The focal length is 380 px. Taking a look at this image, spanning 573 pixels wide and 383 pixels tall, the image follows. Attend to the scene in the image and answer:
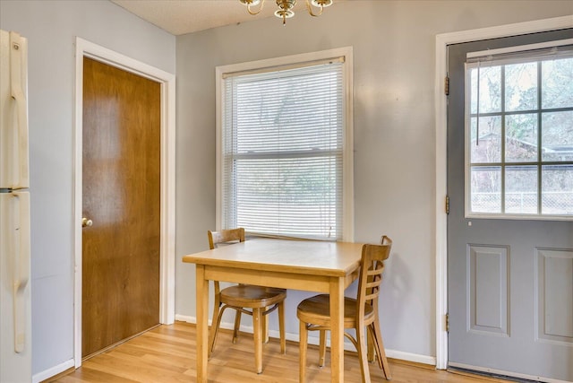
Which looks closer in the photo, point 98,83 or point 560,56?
point 560,56

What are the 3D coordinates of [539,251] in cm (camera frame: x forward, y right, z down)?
(222, 148, 35)

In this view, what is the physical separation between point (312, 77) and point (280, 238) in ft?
4.02

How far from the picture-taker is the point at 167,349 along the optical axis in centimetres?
272

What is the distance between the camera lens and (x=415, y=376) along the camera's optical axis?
2.34m

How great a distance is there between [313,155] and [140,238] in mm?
1519

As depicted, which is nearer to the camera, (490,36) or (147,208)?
(490,36)

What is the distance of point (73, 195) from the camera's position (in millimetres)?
2426

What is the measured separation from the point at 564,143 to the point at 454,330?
1291mm

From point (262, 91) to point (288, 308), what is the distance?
5.51 feet

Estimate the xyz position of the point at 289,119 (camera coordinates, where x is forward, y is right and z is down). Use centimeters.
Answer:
(289, 2, -55)

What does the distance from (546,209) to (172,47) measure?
3.02 meters

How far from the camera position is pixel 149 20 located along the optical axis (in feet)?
9.76

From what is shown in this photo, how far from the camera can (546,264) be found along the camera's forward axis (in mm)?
2207

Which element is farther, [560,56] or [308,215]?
[308,215]

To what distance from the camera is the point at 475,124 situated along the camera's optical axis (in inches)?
93.4

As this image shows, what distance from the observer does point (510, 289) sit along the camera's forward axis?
228cm

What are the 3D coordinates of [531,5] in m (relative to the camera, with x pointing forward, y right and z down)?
(2.24, 1.45, -1.09)

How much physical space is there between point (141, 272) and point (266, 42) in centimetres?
206

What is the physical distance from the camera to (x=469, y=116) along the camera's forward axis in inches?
93.8

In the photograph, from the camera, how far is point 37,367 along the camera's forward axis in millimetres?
2201
